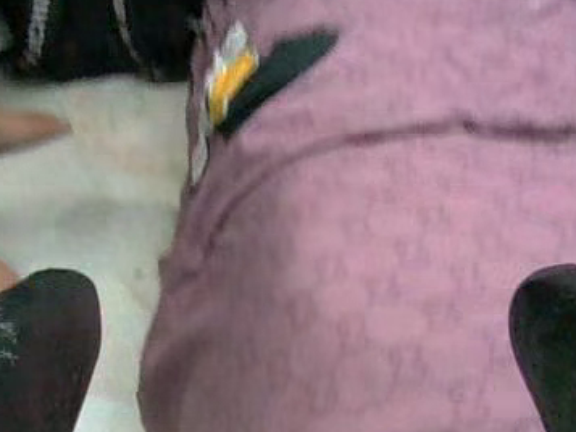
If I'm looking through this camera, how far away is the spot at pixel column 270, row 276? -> 27.9 centimeters.
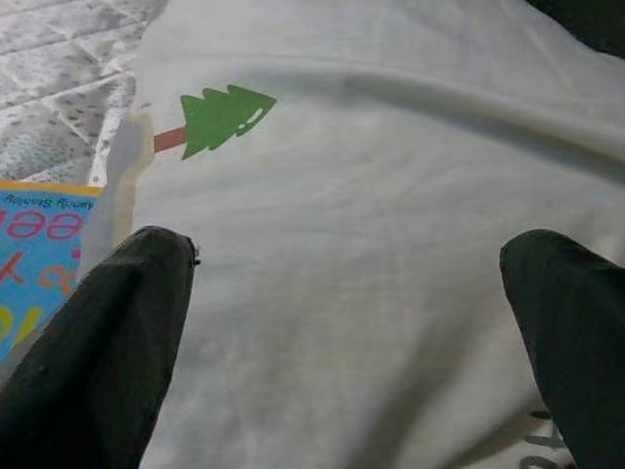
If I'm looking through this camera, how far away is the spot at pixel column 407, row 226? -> 17.9 centimeters.
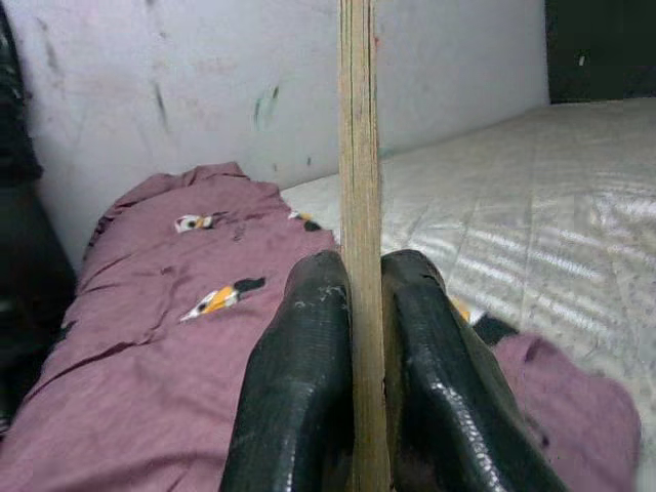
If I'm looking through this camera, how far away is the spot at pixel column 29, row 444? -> 41.2 centimeters.
